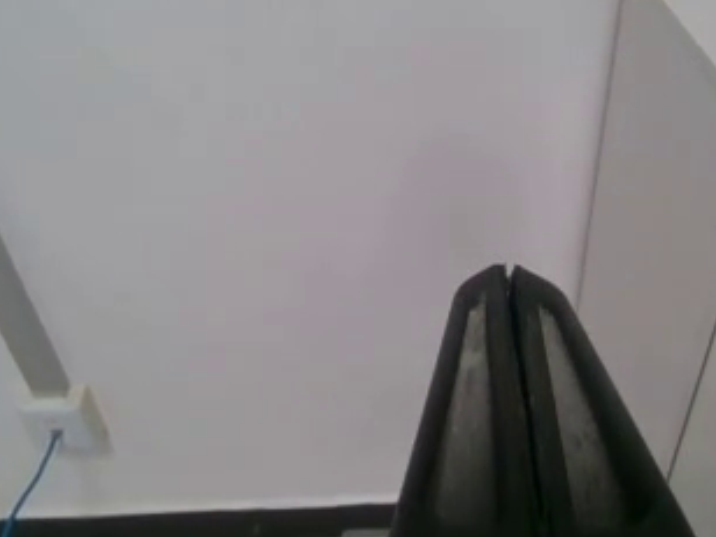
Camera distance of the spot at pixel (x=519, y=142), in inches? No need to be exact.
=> 25 inches
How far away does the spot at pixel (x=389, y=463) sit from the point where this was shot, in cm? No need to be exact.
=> 87 centimeters
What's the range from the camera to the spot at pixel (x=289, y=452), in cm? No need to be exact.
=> 86 centimeters
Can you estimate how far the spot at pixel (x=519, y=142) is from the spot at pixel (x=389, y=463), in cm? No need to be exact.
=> 42 centimeters
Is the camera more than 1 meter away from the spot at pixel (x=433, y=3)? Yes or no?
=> No
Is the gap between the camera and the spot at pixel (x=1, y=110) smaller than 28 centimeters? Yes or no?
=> No
